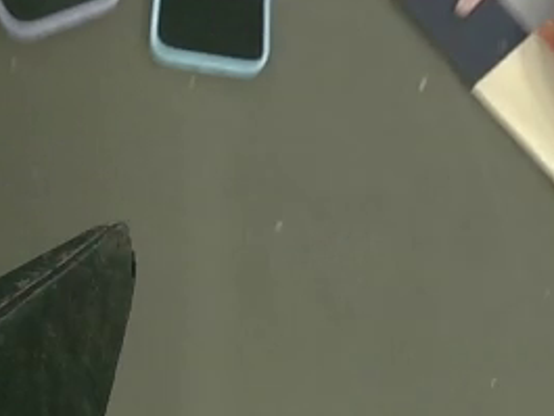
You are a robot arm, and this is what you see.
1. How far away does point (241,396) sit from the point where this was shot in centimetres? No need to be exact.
47
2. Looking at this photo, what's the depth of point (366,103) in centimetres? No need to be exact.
56
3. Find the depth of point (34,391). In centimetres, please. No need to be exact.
11
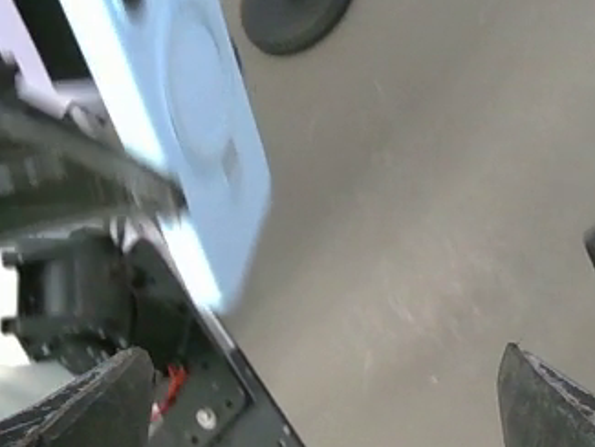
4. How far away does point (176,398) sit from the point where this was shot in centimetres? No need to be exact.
57
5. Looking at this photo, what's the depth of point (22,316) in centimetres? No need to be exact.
47
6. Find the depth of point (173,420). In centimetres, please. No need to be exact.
56
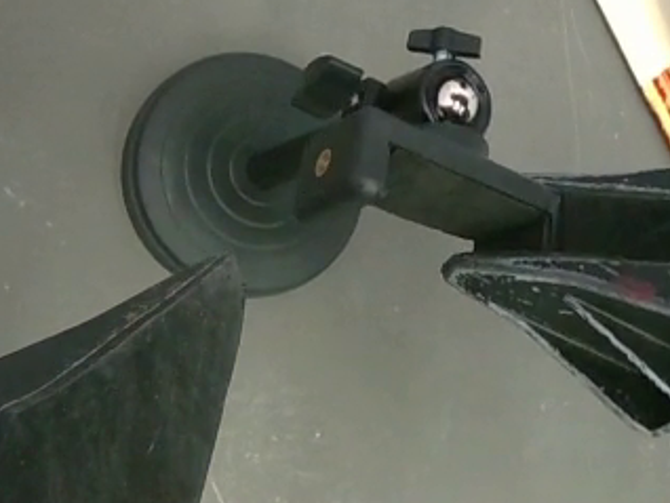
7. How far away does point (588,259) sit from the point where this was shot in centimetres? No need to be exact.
22
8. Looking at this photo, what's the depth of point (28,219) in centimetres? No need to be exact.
36
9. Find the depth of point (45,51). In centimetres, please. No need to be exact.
36
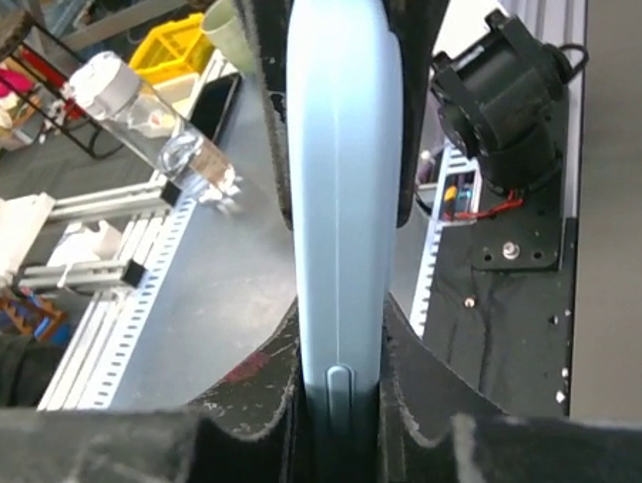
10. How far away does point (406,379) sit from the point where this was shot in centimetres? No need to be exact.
9
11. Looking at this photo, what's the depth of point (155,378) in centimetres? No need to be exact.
60
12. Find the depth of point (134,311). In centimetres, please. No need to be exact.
68
